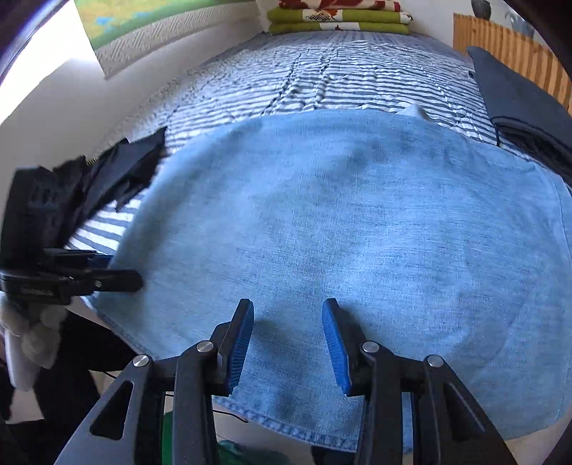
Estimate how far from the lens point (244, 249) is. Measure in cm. 14.6 cm
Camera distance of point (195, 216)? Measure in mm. 169 mm
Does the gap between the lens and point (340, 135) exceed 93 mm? yes
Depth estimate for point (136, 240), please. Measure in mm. 166 mm
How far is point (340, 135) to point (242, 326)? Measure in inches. 6.2 in
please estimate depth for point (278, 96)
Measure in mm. 291 mm
